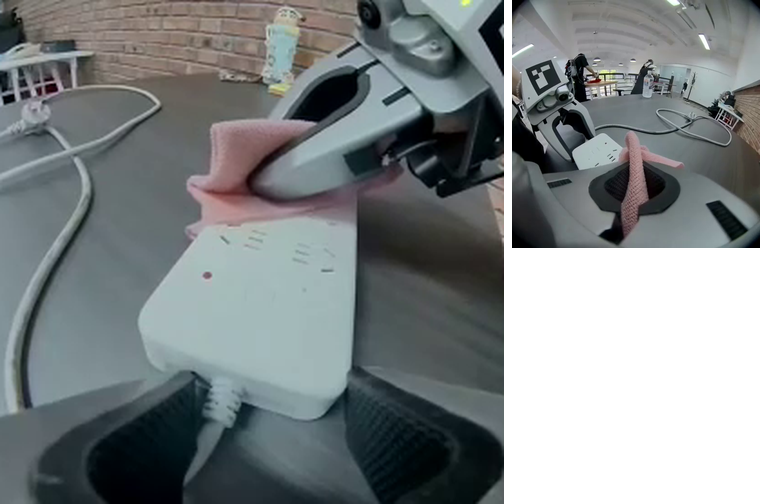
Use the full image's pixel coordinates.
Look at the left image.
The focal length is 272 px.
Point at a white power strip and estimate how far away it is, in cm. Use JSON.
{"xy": [256, 296], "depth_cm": 11.5}
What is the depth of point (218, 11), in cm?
83.8
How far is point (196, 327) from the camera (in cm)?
9.9
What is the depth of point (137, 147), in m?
0.285
